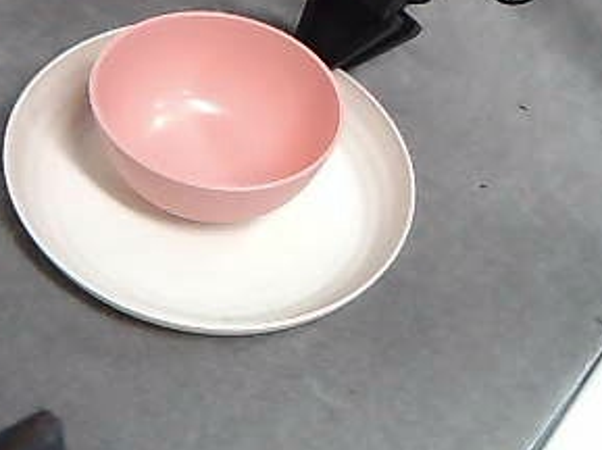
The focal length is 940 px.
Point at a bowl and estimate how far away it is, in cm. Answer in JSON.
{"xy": [217, 111], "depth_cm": 51.3}
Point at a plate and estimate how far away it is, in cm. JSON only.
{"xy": [278, 271], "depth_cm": 46.2}
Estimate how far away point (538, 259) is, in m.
0.526
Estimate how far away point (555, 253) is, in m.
0.533
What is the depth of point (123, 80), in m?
0.465
